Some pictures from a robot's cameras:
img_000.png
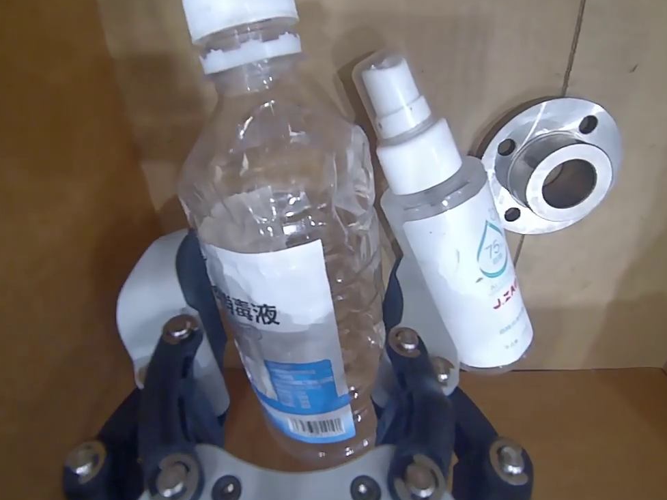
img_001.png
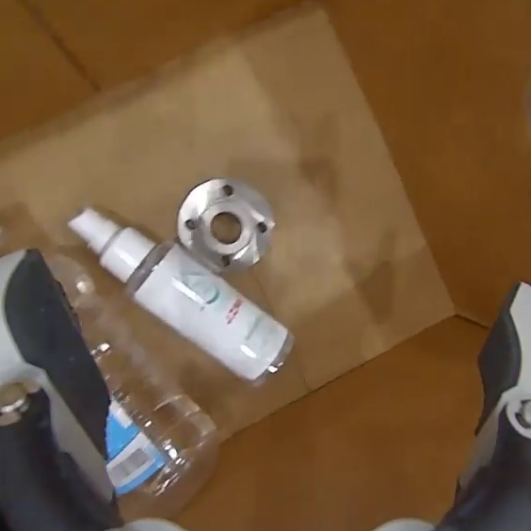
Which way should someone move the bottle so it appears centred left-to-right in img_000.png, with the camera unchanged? left
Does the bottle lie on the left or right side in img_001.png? left
